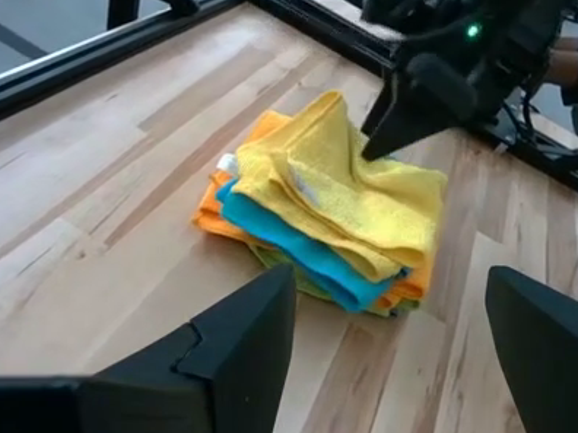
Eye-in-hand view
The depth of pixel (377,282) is 33.8 cm.
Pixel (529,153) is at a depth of 62.8 cm.
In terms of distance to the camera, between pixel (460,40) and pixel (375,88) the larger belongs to pixel (375,88).
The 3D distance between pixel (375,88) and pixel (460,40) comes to 30.1 cm.
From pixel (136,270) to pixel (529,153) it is 53.8 cm.
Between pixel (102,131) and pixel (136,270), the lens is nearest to pixel (136,270).
